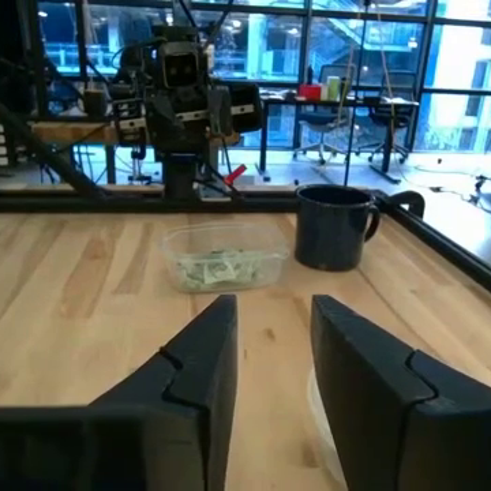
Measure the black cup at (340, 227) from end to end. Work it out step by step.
Actual span ≈ 8.7 cm
Edge pixels: (297, 226), (367, 228)
Span in the image = √((367 - 297)² + (228 - 226)²) = 70 px
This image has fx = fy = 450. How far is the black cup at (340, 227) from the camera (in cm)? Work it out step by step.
Depth = focal length · actual span / span in the image = 450 · 8.7 / 70 = 55.9 cm
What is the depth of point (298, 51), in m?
4.05
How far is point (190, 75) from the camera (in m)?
0.55
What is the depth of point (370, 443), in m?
0.07
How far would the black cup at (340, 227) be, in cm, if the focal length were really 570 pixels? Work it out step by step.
Depth = focal length · actual span / span in the image = 570 · 8.7 / 70 = 70.8 cm
